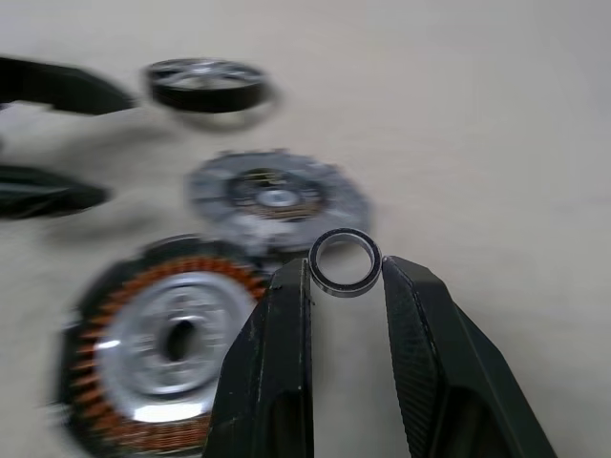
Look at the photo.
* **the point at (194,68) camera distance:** 0.254 m.
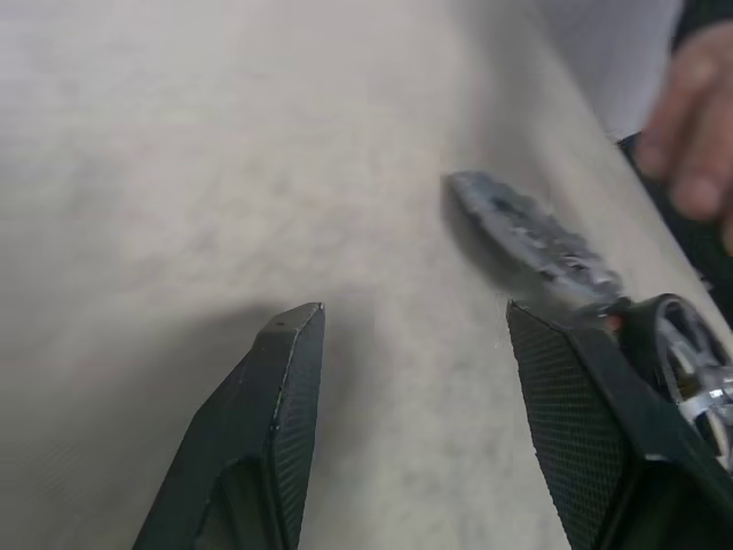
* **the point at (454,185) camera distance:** 0.198 m.
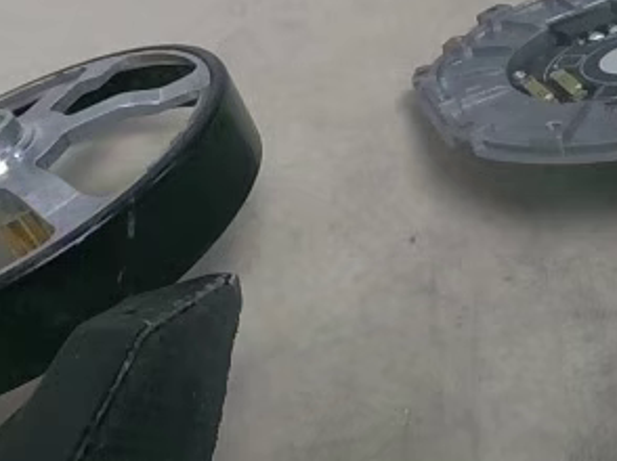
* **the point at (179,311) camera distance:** 0.088 m.
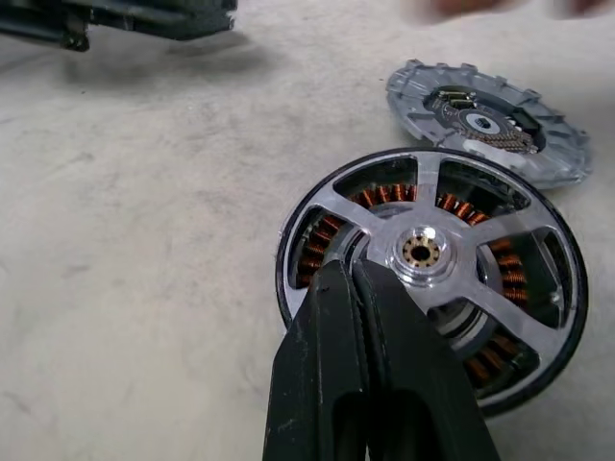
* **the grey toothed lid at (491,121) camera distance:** 0.167 m.
